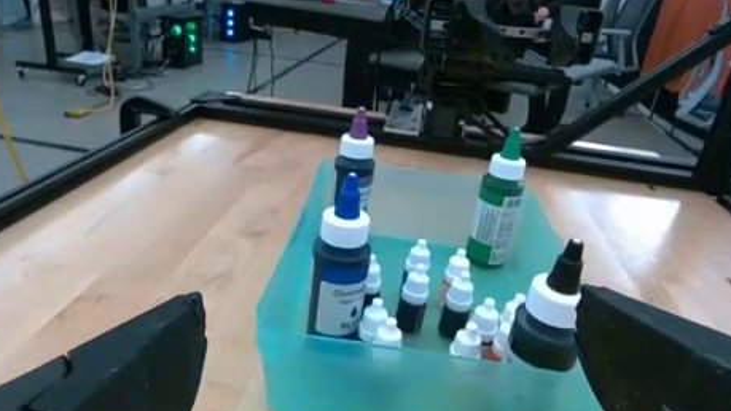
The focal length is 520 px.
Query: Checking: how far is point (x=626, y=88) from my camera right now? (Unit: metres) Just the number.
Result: 0.693
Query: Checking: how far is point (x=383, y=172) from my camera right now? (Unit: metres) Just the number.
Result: 0.475
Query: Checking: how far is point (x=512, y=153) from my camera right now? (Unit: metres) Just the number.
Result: 0.410
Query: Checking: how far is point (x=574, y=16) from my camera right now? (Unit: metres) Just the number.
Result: 0.524
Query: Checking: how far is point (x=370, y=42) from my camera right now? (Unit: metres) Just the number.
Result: 1.089
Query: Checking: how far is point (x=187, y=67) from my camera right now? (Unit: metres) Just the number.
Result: 3.802
